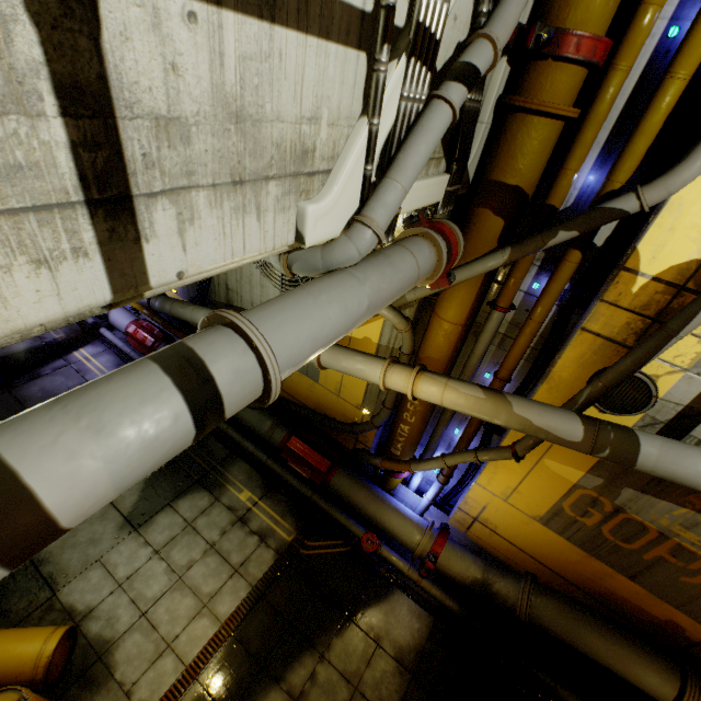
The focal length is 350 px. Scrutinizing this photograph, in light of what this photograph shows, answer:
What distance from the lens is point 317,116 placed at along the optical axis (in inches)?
86.0

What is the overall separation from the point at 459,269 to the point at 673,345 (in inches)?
113

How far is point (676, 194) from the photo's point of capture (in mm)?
3916

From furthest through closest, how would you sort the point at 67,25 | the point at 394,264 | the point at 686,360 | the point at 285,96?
the point at 686,360
the point at 394,264
the point at 285,96
the point at 67,25

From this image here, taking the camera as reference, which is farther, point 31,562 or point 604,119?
point 31,562

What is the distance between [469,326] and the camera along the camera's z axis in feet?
19.6

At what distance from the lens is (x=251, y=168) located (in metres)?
1.96

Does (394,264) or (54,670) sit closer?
(394,264)

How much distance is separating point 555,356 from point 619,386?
0.95 metres

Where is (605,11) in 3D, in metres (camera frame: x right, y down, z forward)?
(2.59, -3.45, 3.57)

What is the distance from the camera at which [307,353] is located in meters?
2.25

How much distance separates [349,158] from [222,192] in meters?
1.05

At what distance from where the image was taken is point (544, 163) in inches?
177

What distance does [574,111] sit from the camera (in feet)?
13.2

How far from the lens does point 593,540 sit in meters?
6.47

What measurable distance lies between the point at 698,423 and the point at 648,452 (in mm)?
1330

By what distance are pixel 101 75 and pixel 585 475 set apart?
7.52 m

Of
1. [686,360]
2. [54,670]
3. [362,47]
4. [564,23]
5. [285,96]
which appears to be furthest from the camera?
[54,670]

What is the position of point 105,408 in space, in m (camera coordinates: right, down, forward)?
(-0.99, 0.23, 1.42)

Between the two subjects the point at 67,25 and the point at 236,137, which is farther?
the point at 236,137

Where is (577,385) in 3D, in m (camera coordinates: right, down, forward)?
(3.51, 0.53, 5.41)

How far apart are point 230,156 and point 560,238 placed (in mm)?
4145

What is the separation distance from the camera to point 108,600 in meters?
6.50
